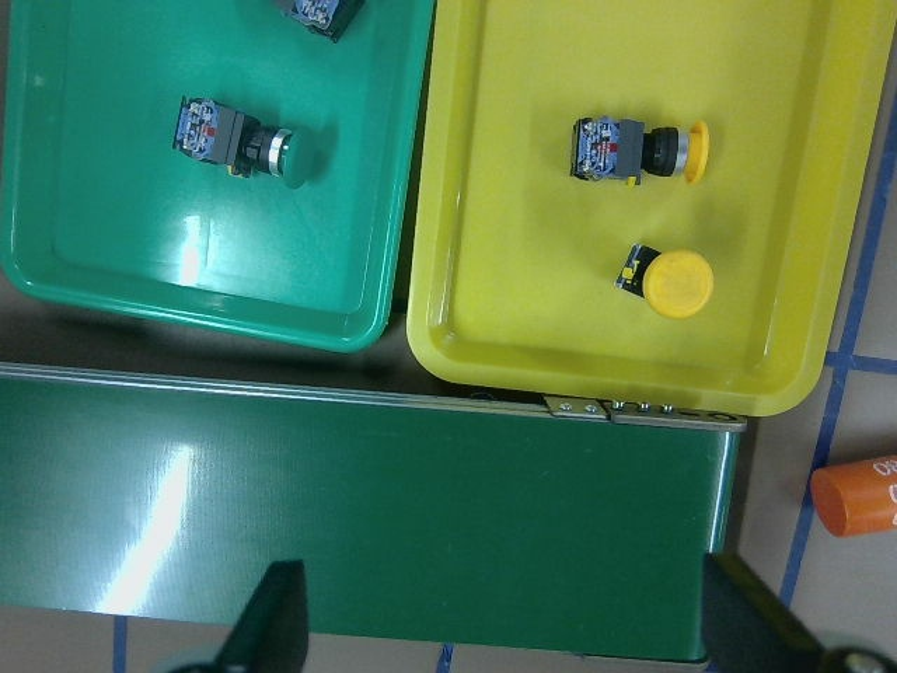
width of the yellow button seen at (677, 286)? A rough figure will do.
Around 37 mm
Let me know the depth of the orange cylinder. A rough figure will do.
Around 420 mm
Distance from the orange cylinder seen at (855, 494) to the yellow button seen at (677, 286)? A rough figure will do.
Around 200 mm
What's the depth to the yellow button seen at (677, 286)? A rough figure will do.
Around 357 mm
